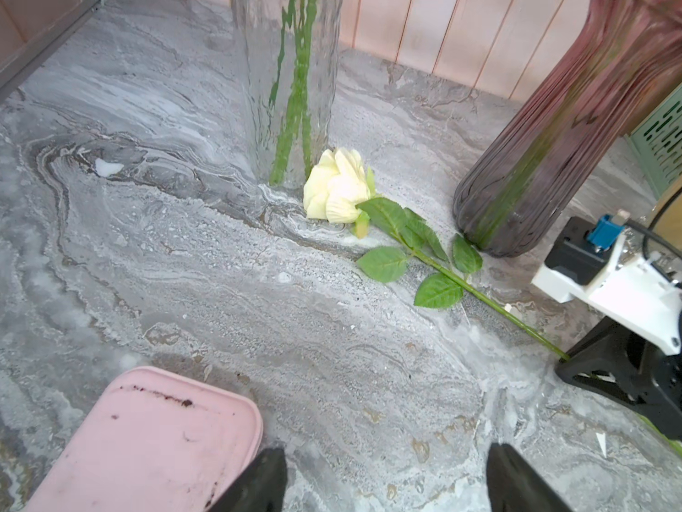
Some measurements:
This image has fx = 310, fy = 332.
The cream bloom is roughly 58 millimeters across.
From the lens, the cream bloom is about 275 millimeters away.
